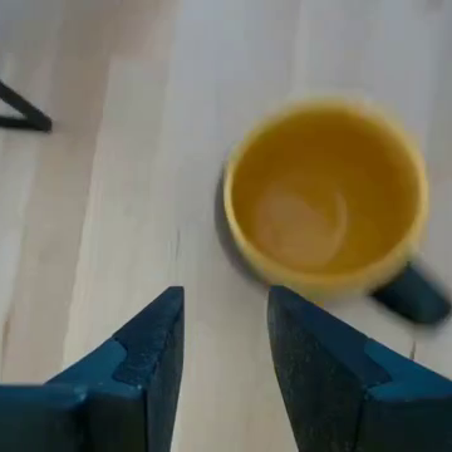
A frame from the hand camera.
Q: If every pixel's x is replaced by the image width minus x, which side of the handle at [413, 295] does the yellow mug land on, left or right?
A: right
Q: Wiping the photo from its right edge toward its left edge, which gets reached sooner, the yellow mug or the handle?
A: the handle
